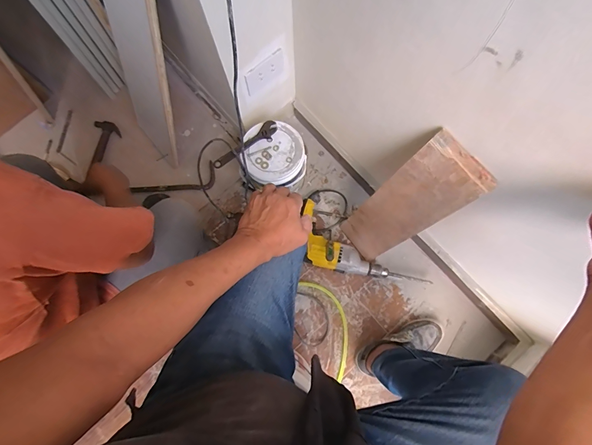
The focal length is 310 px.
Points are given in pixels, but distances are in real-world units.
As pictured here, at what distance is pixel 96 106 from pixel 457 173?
3.676 feet

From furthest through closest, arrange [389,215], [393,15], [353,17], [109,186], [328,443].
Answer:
1. [389,215]
2. [109,186]
3. [353,17]
4. [393,15]
5. [328,443]

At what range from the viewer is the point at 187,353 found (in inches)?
17.97

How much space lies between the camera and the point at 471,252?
32.05 inches

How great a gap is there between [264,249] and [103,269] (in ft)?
0.83

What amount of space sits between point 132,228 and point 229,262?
17.4 cm

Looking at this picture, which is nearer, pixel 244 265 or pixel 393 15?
pixel 244 265

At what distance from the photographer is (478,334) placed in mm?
919

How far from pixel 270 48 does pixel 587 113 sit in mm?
609

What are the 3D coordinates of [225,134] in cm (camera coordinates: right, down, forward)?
(-23.5, -29.2, 104.6)

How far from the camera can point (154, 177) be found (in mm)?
993

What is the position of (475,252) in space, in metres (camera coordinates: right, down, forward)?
(0.459, 0.076, 0.802)

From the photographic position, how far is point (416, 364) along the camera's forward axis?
2.123 ft

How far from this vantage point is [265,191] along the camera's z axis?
19.97 inches

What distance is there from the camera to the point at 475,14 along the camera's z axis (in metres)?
0.39

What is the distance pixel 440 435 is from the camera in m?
0.45

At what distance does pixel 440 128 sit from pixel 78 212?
1.917 ft

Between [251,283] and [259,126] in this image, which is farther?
[259,126]

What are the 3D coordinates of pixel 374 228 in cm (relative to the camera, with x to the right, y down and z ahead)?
(21.0, 1.7, 83.8)

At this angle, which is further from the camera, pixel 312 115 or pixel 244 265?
pixel 312 115

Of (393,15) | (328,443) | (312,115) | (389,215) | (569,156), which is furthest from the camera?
(312,115)

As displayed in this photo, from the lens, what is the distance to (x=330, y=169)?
1032 millimetres

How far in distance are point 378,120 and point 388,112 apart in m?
0.06
